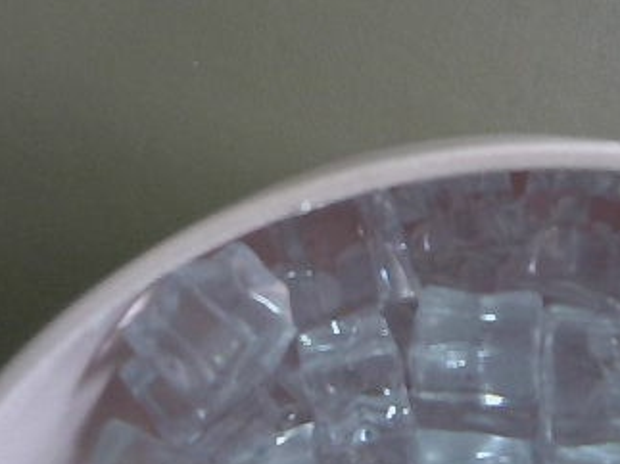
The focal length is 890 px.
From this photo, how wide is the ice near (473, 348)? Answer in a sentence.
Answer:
Measured across, the ice near (473, 348) comes to 0.9 inches.
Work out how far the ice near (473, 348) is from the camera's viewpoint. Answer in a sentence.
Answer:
The depth of the ice near (473, 348) is 6.5 inches.
